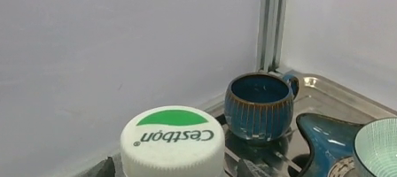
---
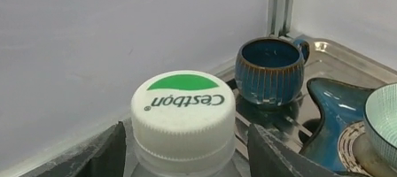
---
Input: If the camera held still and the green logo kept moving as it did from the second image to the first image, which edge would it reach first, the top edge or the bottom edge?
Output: the bottom edge
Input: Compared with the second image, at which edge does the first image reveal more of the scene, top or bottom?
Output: top
